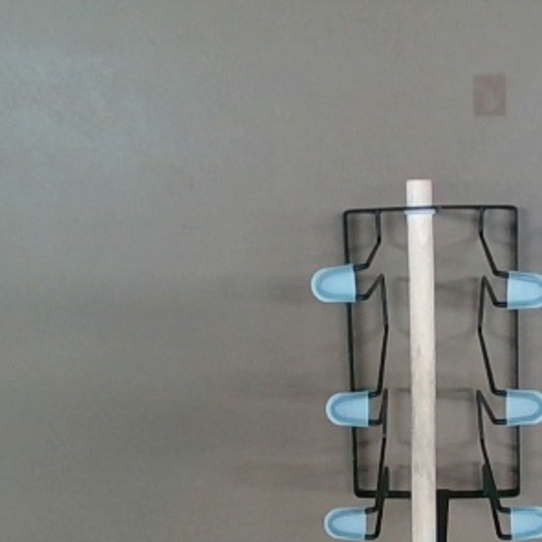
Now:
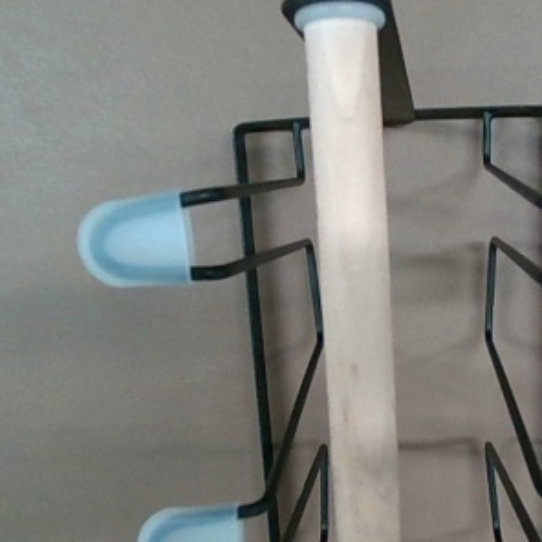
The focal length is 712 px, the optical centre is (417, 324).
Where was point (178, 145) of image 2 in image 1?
[315, 214]
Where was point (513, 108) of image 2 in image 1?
[497, 206]
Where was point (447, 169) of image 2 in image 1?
[460, 236]
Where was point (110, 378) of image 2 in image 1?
[264, 341]
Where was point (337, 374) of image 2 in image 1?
[415, 336]
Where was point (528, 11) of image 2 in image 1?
[514, 154]
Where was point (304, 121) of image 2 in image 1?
[386, 206]
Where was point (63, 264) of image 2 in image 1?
[243, 275]
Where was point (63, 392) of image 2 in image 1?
[236, 348]
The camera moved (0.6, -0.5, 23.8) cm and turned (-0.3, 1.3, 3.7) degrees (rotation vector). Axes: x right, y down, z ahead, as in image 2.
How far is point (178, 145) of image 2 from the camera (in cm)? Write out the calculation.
Match in image 1: (315, 214)
Lens distortion: small
With the camera's turn undone = (315, 214) rotated by (0.3, -1.3, -3.7) degrees = (291, 217)
Disparity in x = 291 - 178 = 113 px
Pixels from centre = 291 - 417 = -126 px
Depth = (focal length * move right - pixels from centre * move ahead) / disparity = (712 * 0.6 - (-126) * 23.8) / 113 = (427.2 - (-2998.8)) / 113 = 3426 / 113 = 30.3 cm
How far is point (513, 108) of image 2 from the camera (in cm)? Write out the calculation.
Match in image 1: (497, 206)
Lens distortion: small
With the camera's turn undone = (497, 206) rotated by (0.3, -1.3, -3.7) degrees = (473, 198)
Disparity in y = 198 - 108 = 90 px
Pixels from centre = 198 - 324 = -126 px
Depth = (focal length * move down - pixels from centre * move ahead) / disparity = (712 * (-0.5) - (-126) * 23.8) / 90 = (-356 - (-2998.8)) / 90 = 2642.8 / 90 = 29.4 cm
